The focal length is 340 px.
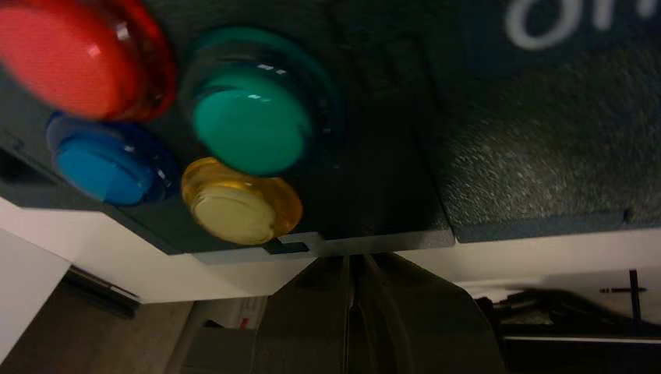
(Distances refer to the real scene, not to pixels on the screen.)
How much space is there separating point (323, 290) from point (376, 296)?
18mm

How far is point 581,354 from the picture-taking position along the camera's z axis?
30.8 cm

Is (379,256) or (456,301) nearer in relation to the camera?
(456,301)

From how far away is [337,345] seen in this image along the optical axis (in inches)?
2.69

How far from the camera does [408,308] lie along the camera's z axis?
78mm

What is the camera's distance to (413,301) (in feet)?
0.262

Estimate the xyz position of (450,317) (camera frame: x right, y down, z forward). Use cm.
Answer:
(2.6, 2.8, 7.3)

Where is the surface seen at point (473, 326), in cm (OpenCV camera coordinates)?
(3.0, 2.9, 7.1)

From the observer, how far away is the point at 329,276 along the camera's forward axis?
9.6cm

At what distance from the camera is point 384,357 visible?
10.2cm

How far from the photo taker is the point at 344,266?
10.5 centimetres

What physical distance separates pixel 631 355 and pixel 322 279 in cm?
35.2

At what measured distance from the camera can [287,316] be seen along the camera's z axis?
7.5 centimetres

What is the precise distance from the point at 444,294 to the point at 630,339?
0.335 meters
